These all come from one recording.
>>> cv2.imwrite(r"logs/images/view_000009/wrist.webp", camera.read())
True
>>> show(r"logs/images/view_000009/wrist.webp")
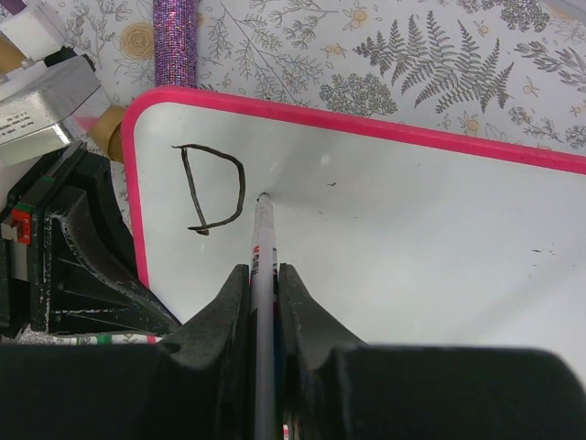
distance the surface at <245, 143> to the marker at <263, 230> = 5 centimeters
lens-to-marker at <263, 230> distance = 15 centimeters
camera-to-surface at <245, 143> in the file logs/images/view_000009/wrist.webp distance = 17 centimeters
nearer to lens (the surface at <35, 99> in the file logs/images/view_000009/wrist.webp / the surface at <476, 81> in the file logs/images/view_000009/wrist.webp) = the surface at <35, 99> in the file logs/images/view_000009/wrist.webp
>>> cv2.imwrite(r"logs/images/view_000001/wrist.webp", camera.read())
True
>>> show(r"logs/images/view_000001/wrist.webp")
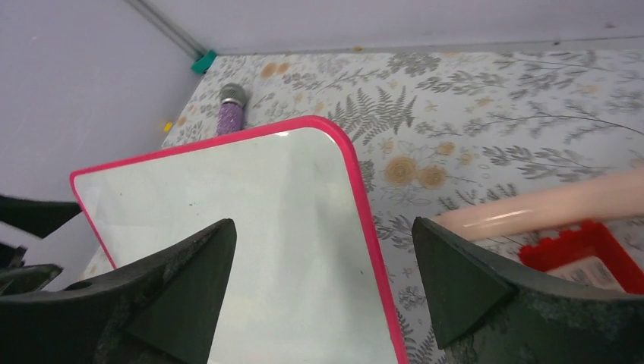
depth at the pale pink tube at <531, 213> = 28 centimeters
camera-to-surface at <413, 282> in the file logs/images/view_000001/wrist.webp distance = 34 centimeters
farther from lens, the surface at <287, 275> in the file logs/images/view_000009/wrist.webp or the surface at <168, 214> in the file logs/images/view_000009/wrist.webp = the surface at <168, 214> in the file logs/images/view_000009/wrist.webp
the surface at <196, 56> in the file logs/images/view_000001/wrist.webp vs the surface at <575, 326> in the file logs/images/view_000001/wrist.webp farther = the surface at <196, 56> in the file logs/images/view_000001/wrist.webp
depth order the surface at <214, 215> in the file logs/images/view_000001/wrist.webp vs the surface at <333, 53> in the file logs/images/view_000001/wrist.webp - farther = the surface at <333, 53> in the file logs/images/view_000001/wrist.webp
